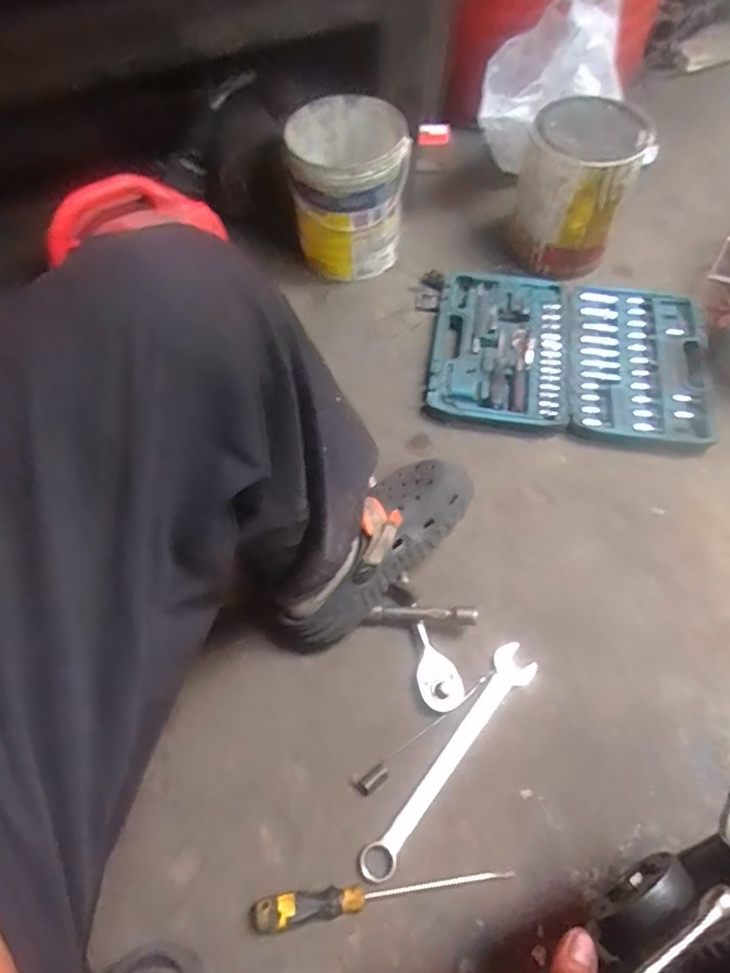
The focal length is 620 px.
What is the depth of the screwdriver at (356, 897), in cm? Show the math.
Edge pixels: (251, 929), (513, 871)
Real size parallel to the image plane ≈ 25.9 cm
Apparent size = √((513 − 251)² + (929 − 871)²) = 268 px
Depth = focal length × real size ÷ apparent size = 620 × 25.9 ÷ 268 = 59.9 cm
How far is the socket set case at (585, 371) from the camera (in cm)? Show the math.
Edge pixels: (429, 345), (708, 377)
Real size parallel to the image plane ≈ 41.2 cm
Apparent size = √((708 − 429)² + (377 − 345)²) = 281 px
Depth = focal length × real size ÷ apparent size = 620 × 41.2 ÷ 281 = 90.9 cm
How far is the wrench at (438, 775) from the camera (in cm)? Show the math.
Edge pixels: (519, 647), (358, 872)
Real size parallel to the image plane ≈ 29.7 cm
Apparent size = √((519 − 358)² + (872 − 647)²) = 277 px
Depth = focal length × real size ÷ apparent size = 620 × 29.7 ÷ 277 = 66.5 cm
